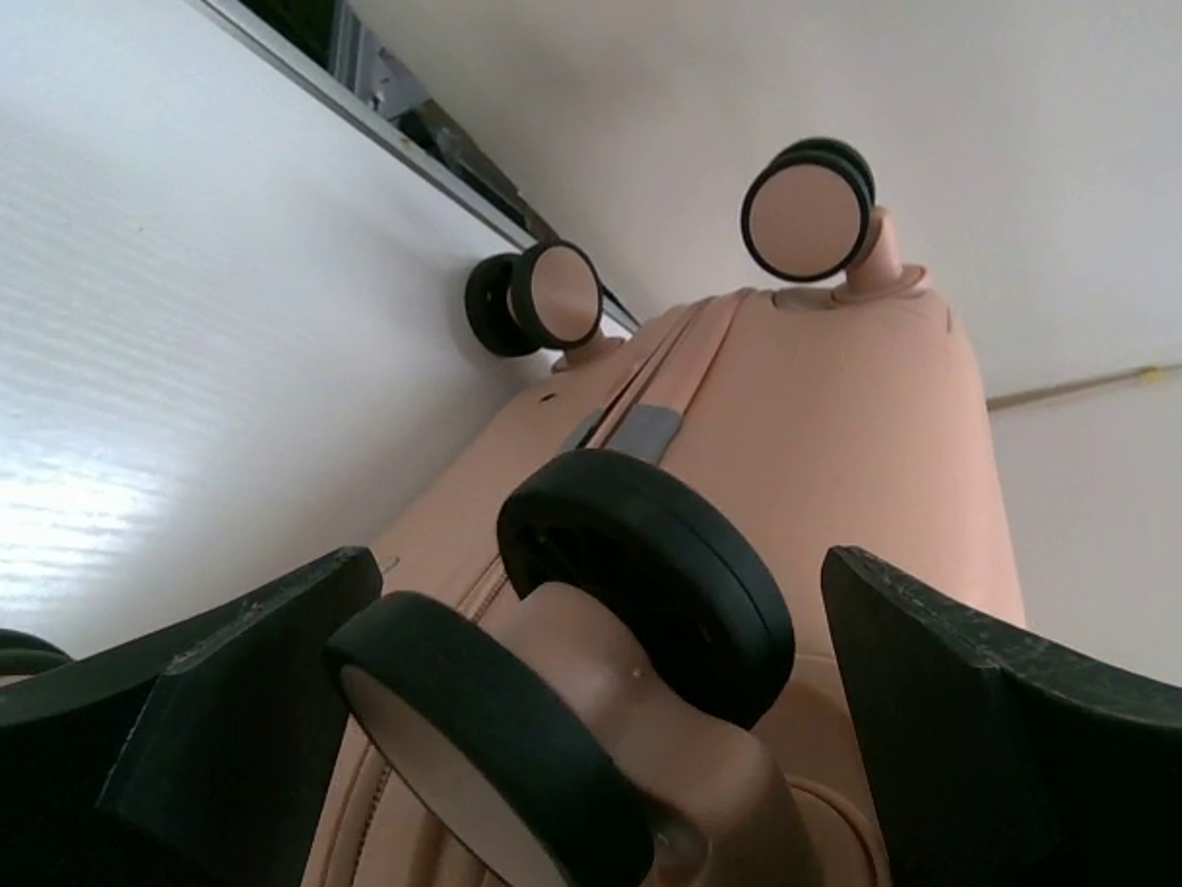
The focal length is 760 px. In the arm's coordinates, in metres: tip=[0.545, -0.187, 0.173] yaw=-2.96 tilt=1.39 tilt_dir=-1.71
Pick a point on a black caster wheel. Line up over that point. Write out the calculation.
Black caster wheel: at (575, 505)
Spot straight below the gripper: (133, 615)
Error right in the picture ≈ -0.028 m, ignoring height (the point only appears right of the landing spot because of the viewpoint)
Error up in the picture ≈ 0.002 m
Picture right, in the arm's axes = (cos(yaw), sin(yaw)) = (cos(-2.96), sin(-2.96)) = (-0.984, -0.181)
Picture up, in the arm's axes = (-sin(yaw), cos(yaw)) = (0.181, -0.984)
Move = error right × picture right + error up × picture up = -0.028 × (-0.984, -0.181) + 0.002 × (0.181, -0.984) = (0.028, 0.003) m
Goal = tip + move = (0.545, -0.187) + (0.028, 0.003) = (0.573, -0.184) m
Distance to move = √(0.028² + 0.003²) = 0.028 m
Lined up to begin with (within 0.02 m)? 0.028 ≥ 0.02, so no
